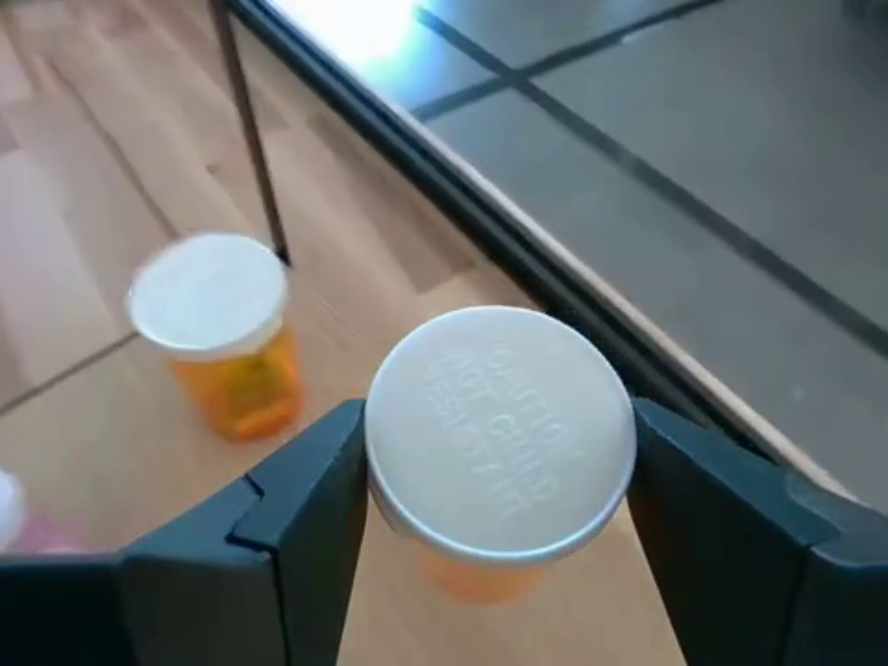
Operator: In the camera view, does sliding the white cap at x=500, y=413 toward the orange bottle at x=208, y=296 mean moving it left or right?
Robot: left
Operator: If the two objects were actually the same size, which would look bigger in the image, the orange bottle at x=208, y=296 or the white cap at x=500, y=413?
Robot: the white cap
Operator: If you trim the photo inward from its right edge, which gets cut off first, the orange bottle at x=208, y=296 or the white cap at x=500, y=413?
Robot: the white cap
